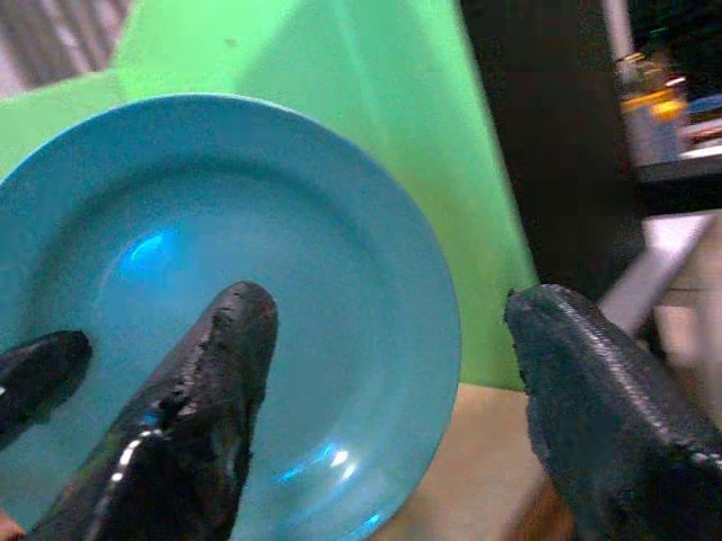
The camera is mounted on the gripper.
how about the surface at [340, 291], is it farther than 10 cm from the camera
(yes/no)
Yes
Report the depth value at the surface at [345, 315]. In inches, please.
9 in
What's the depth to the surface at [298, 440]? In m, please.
0.22 m
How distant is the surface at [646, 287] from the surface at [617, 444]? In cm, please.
52 cm
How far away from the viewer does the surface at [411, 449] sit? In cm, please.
21 cm
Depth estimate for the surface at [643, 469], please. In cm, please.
6 cm
